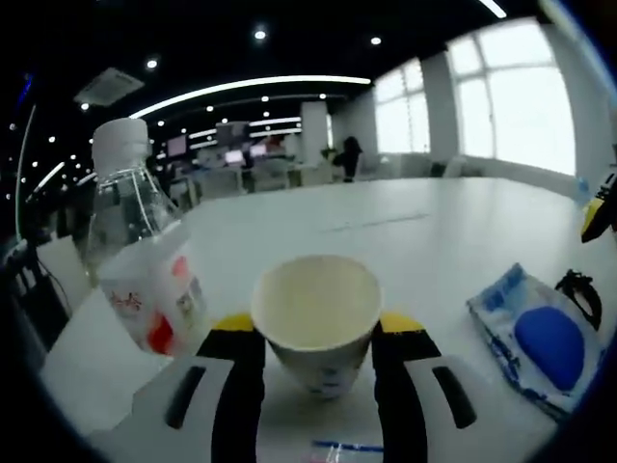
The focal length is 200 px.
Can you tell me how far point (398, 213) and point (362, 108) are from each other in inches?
199.74

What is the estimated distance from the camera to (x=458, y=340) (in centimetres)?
12.1

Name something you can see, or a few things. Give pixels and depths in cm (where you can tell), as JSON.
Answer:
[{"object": "clear water bottle", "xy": [145, 260]}, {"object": "white paper cup", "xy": [315, 299], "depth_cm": 11.1}]

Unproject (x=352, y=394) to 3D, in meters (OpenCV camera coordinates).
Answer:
(0.023, 0.112, 0.100)

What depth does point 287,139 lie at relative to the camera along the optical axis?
5431mm

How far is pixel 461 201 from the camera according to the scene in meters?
0.548

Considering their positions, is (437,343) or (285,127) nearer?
(437,343)

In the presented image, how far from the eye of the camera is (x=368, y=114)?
430.1cm

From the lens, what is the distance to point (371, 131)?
4.385 m

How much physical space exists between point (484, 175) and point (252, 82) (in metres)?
4.164

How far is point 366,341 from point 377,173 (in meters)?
2.868

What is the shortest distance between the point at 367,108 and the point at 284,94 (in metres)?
2.085

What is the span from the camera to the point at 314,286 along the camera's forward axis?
4.62 inches

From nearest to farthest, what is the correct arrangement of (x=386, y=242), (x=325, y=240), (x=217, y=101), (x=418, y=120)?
(x=386, y=242) → (x=325, y=240) → (x=418, y=120) → (x=217, y=101)

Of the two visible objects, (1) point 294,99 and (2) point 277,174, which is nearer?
(2) point 277,174

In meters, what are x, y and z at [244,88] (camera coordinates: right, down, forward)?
(-1.736, -3.302, 3.851)

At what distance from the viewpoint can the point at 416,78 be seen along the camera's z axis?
249.5 cm

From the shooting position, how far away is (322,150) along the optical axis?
3521 millimetres
